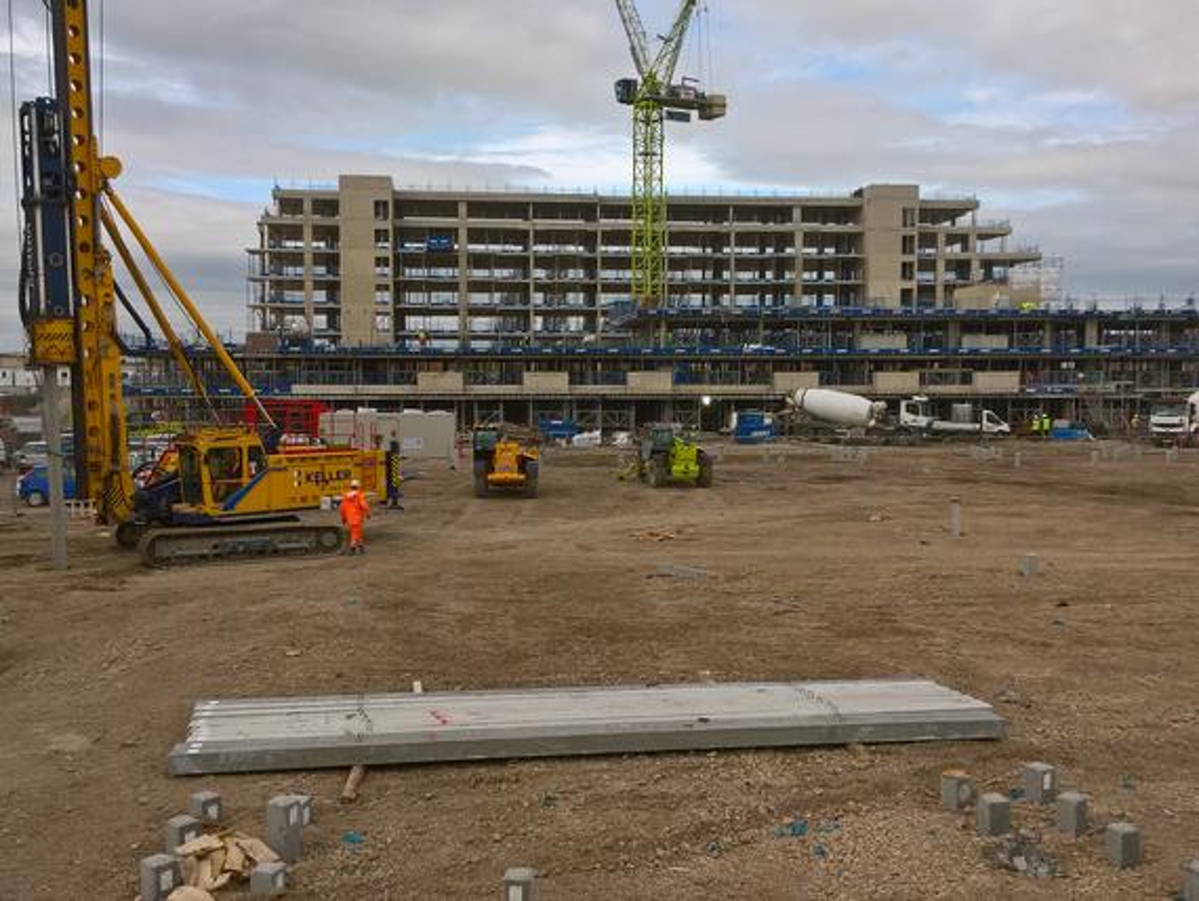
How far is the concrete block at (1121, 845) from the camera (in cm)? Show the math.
Edge pixels: (1123, 821), (1123, 868)
Physical span: about 28.0 cm
Apparent span = 868 - 821 = 47 px
Focal length: about 1000 px
Distance = focal length * physical span / apparent span = 1000 * 28.0 / 47 = 595.7 cm
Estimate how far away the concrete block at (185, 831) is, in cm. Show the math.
Edge pixels: (164, 846), (200, 821)
Physical span: about 26.9 cm
Apparent span = sqrt((200 - 164)^2 + (846 - 821)^2) = 44 px
Distance = focal length * physical span / apparent span = 1000 * 26.9 / 44 = 611.4 cm
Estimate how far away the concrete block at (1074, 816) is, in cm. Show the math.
Edge pixels: (1072, 791), (1072, 836)
Physical span: about 29.0 cm
Apparent span = 836 - 791 = 45 px
Distance = focal length * physical span / apparent span = 1000 * 29.0 / 45 = 644.4 cm
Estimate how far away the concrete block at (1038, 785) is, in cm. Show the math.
Edge pixels: (1038, 761), (1038, 803)
Physical span: about 29.1 cm
Apparent span = 803 - 761 = 42 px
Distance = focal length * physical span / apparent span = 1000 * 29.1 / 42 = 692.9 cm
